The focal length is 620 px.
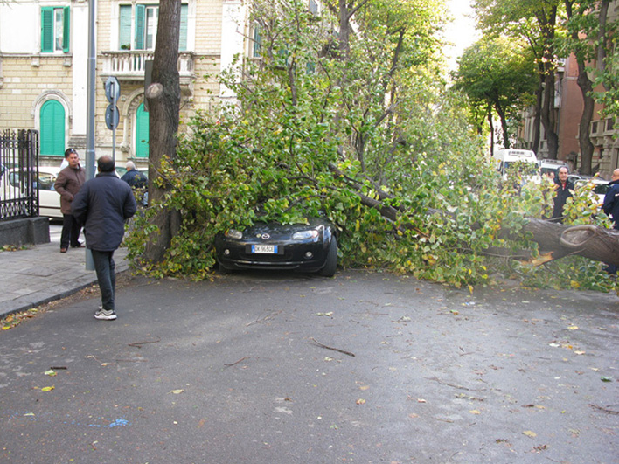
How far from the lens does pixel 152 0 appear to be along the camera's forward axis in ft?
90.2

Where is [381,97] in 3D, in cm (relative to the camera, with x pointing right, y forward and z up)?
(143, 1238, 267)

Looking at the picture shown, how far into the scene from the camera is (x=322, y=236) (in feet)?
30.3

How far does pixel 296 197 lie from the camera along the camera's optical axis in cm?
990

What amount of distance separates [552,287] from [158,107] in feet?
21.8

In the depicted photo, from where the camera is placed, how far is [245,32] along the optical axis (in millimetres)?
26826

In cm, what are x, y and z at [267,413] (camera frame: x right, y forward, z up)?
(-30, 436, -127)

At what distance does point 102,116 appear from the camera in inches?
1136

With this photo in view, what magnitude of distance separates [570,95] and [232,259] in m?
47.2

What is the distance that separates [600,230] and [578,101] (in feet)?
145

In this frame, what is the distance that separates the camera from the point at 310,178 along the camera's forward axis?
9.98 m

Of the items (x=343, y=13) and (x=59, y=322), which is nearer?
(x=59, y=322)

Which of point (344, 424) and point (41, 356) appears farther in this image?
point (41, 356)

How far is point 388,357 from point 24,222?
8721 millimetres

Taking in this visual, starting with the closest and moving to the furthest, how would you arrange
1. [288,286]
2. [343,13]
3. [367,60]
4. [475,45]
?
[288,286], [367,60], [343,13], [475,45]

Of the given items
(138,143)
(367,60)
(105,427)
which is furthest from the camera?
(138,143)

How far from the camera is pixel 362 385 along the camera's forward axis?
4.95m

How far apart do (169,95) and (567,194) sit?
8440mm

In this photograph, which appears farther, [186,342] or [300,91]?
[300,91]

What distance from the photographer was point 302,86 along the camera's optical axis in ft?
34.2

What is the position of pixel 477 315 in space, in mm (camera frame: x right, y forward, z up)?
(2026, 7505, -1000)

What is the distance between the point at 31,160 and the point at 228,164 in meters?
4.83

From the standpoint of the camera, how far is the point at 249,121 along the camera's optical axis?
394 inches
